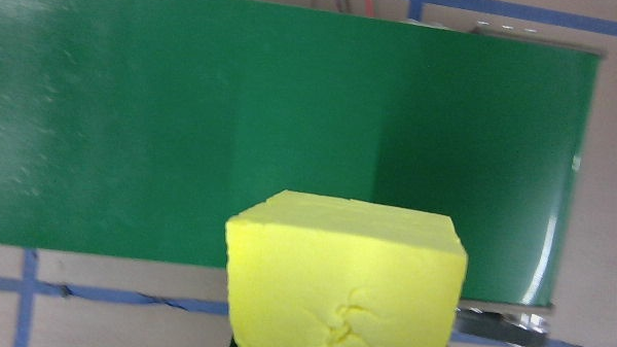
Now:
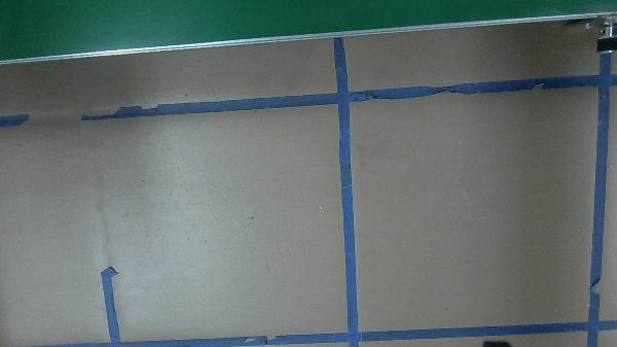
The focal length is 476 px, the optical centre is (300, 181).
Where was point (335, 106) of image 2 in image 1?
[15, 295]
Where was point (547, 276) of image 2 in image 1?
out of view
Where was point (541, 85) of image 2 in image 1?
hidden
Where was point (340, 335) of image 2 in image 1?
out of view
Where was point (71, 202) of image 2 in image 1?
out of view
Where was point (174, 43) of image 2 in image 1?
out of view
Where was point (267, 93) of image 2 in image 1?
out of view
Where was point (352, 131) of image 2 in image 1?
[33, 330]
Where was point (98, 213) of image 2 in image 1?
out of view
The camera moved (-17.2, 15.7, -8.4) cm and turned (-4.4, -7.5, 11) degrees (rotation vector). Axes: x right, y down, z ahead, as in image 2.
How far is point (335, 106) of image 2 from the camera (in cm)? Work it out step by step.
Same point in image 1: (15, 295)
Lens distortion: small
With the camera's turn undone = (15, 295) rotated by (4.4, 7.5, -11) degrees = (119, 294)
Parallax in x = 119 - 335 = -216 px
Pixels from centre = 119 - 300 = -181 px
Depth = (focal length · move right - pixels from centre · move ahead) / parallax = (476 · (-17.2) - (-181) · (-8.4)) / (-216) = (-8187.2 - 1520.4) / (-216) = -9707.6 / (-216) = 44.9 cm
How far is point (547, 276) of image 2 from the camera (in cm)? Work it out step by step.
Same point in image 1: out of view, so can't triangulate
Depth by eye ≈ 46.7 cm
